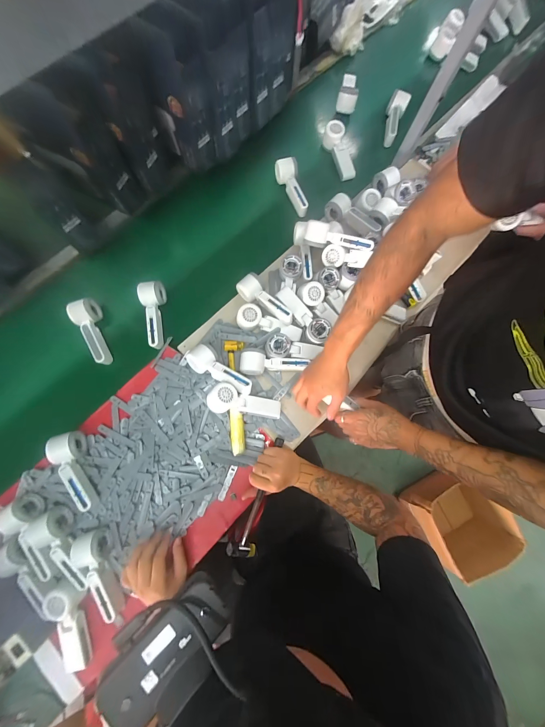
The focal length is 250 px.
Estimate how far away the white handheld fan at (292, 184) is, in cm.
71.1
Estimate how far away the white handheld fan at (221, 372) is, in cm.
58.6
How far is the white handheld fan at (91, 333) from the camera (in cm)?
62.1
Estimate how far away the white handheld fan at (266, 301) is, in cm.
63.5
